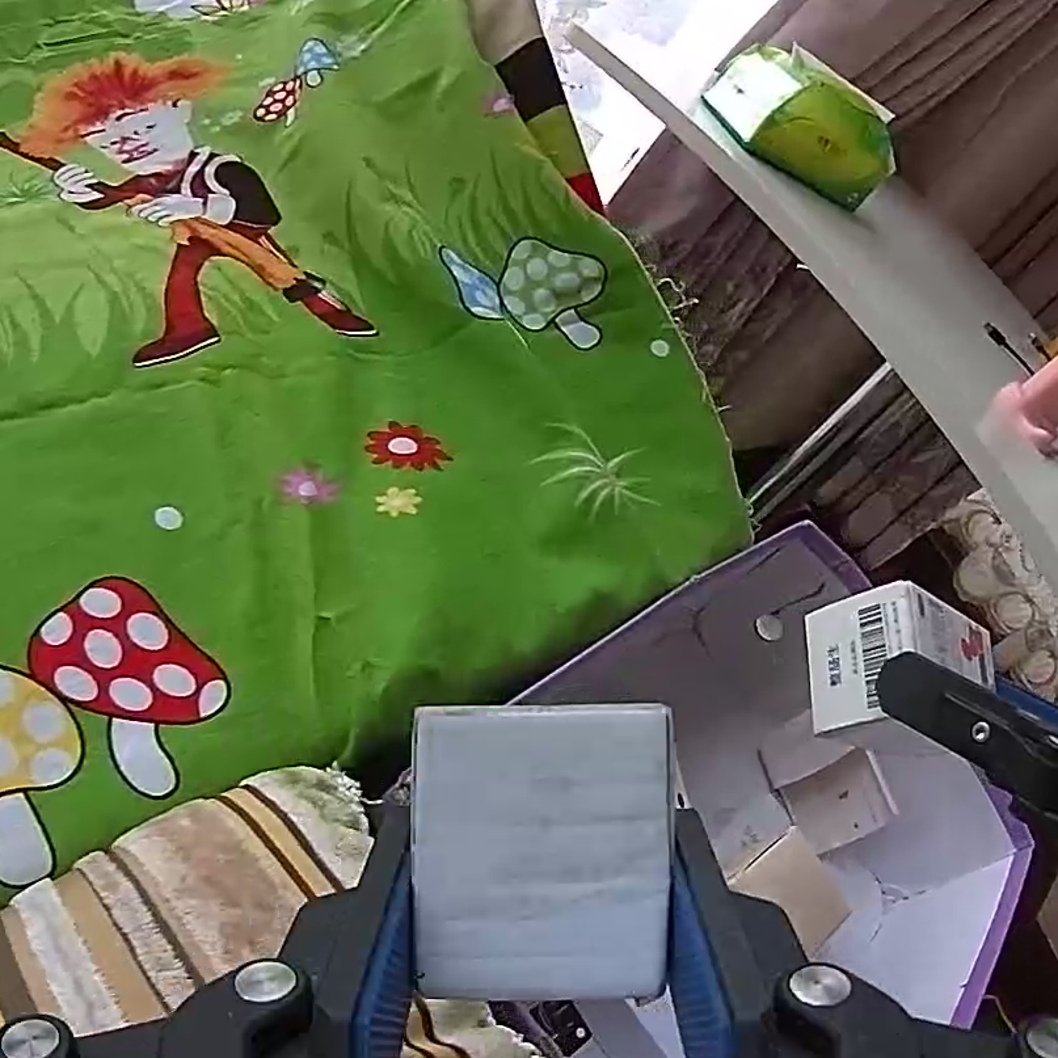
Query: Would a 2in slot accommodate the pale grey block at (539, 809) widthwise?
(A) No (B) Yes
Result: (B)
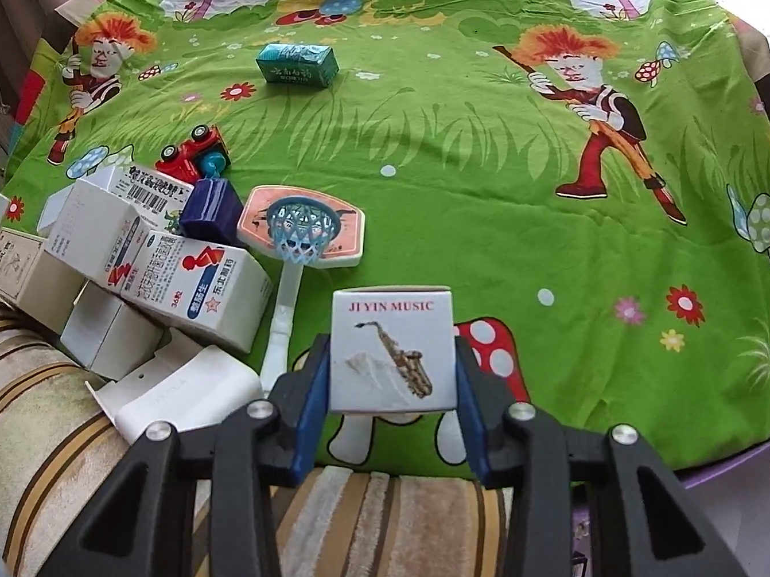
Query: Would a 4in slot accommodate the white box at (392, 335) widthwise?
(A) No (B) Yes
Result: (B)
